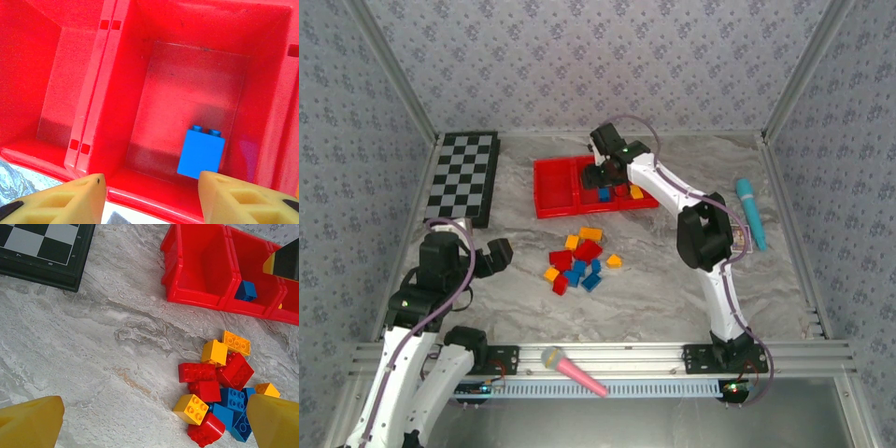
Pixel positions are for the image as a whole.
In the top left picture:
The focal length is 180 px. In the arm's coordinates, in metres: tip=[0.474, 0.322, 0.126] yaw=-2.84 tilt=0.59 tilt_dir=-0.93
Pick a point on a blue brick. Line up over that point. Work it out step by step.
Blue brick: pixel (201, 154)
Going straight down, the gripper lands at: (172, 156)
Offset right in the picture ≈ 0.028 m
Offset up in the picture ≈ 0.006 m
Picture right, in the arm's axes = (cos(yaw), sin(yaw)) = (cos(-2.84), sin(-2.84)) = (-0.955, -0.297)
Picture up, in the arm's axes = (-sin(yaw), cos(yaw)) = (0.297, -0.955)
Move = offset right × picture right + offset up × picture up = 0.028 × (-0.955, -0.297) + 0.006 × (0.297, -0.955) = (-0.025, -0.014) m
Target = tip + move = (0.474, 0.322) + (-0.025, -0.014) = (0.449, 0.308) m
Distance to move = √((-0.025)² + (-0.014)²) = 0.029 m
Lined up before moving (within 0.02 m)? 0.029 ≥ 0.02, so no
